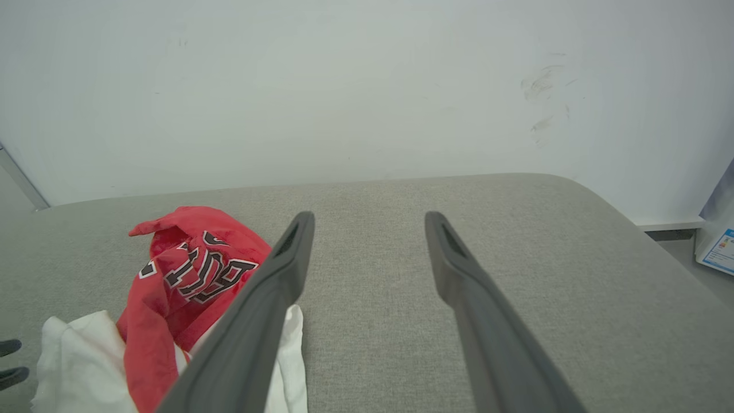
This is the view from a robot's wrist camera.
> Which is nearest the camera out of point (253, 18) and the garment at (189, 270)?
The garment at (189, 270)
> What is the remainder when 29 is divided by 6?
The remainder is 5.
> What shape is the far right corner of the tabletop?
The far right corner of the tabletop is rounded.
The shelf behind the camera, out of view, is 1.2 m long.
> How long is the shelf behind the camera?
1.2 m
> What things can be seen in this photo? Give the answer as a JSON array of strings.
["cloth with lettering", "white cloth", "tabletop", "wall", "gripper fingers", "white object with a label at the right edge"]
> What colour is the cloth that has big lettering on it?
Red
